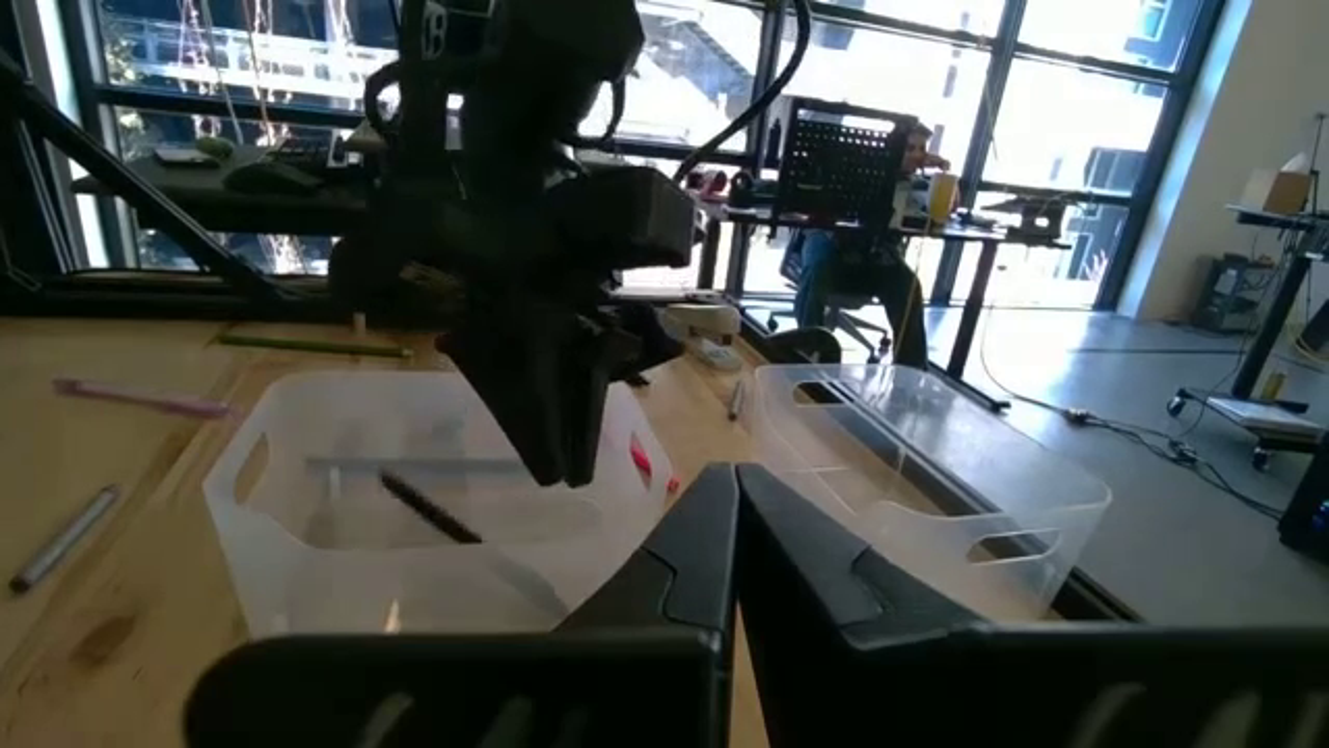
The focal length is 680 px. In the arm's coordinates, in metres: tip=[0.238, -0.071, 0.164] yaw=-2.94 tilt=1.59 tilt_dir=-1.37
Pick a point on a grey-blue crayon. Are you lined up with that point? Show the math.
Grey-blue crayon: at (48, 557)
Going straight down, the gripper lands: below the picture
Offset right in the picture ≈ -0.292 m
Offset up in the picture ≈ 0.178 m
Picture right, in the arm's axes = (cos(yaw), sin(yaw)) = (cos(-2.94), sin(-2.94)) = (-0.980, -0.200)
Picture up, in the arm's axes = (-sin(yaw), cos(yaw)) = (0.200, -0.980)
Move = offset right × picture right + offset up × picture up = -0.292 × (-0.980, -0.200) + 0.178 × (0.200, -0.980) = (0.322, -0.116) m
Target = tip + move = (0.238, -0.071) + (0.322, -0.116) = (0.560, -0.187) m
Distance to move = √(0.322² + (-0.116)²) = 0.342 m
Lined up (within 0.02 m)? 0.342 ≥ 0.02, so no
